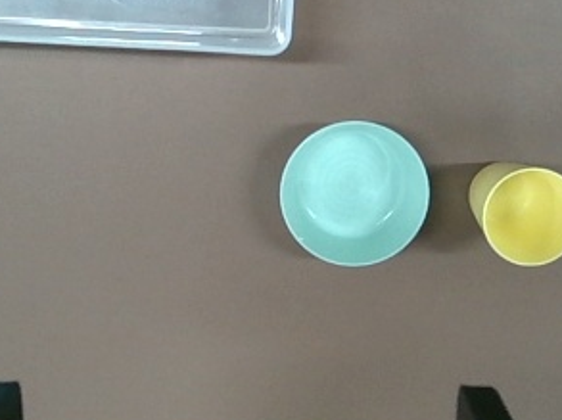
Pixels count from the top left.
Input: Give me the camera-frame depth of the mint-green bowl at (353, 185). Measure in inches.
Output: Estimated at 25.3 in.
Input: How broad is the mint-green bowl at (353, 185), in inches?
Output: Looks like 4.8 in.
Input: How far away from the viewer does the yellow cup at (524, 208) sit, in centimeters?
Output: About 60.0 cm from the camera.
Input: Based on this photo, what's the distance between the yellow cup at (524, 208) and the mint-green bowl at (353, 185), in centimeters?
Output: The distance is about 14.2 cm.
